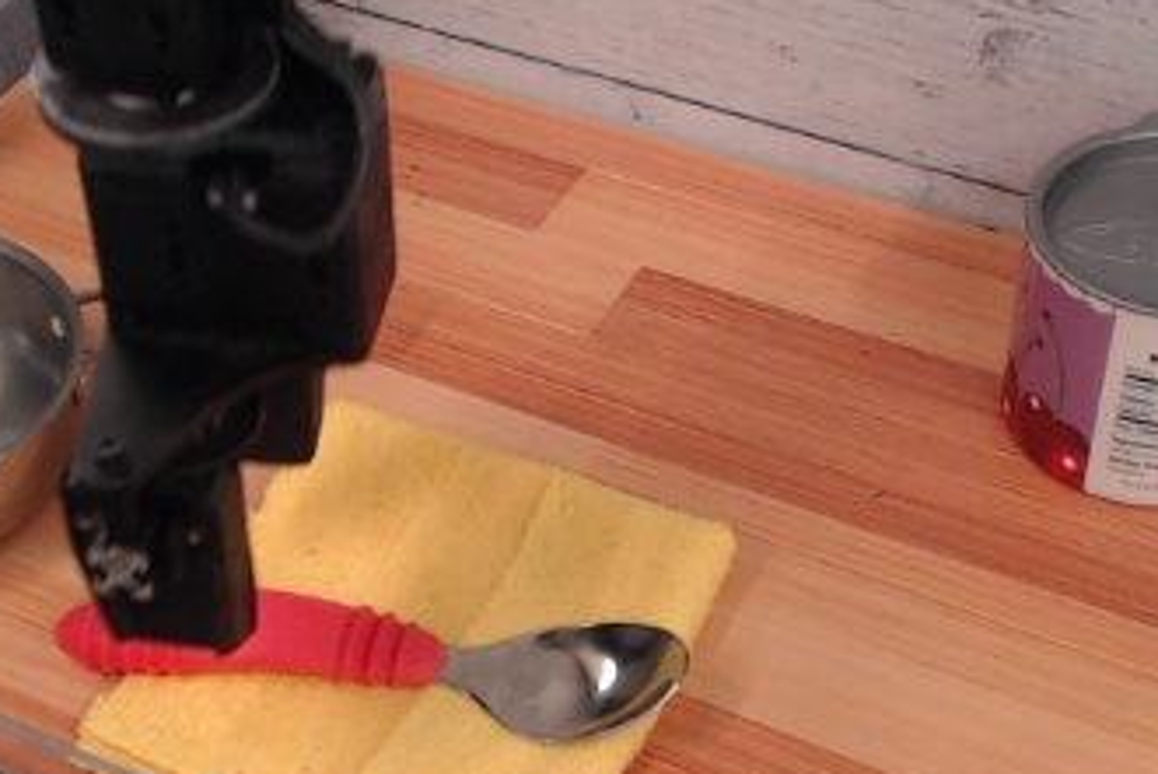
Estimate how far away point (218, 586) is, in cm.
37.5
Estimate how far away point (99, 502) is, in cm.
36.4
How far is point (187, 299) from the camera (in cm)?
36.4
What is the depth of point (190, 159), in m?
0.344
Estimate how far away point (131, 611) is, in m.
0.394
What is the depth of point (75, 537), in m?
0.370
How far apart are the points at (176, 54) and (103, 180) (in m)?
0.028
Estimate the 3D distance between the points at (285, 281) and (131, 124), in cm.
3.8
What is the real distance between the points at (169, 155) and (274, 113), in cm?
1.8
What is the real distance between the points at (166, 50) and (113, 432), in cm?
6.3
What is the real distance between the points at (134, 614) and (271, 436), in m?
0.060
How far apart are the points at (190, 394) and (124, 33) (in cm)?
6.1
